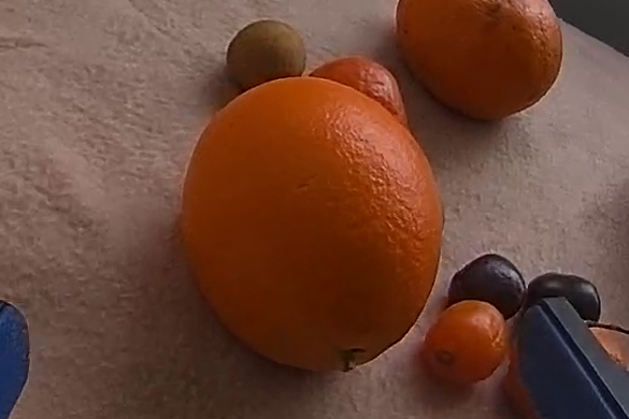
Planning a pinch grasp: is the large orange near column 308, row 205 narrower than the 3.2 cm finger gap? Yes or no?
No
From the camera, how far is the large orange near column 308, row 205 in cm?
About 13.9 cm
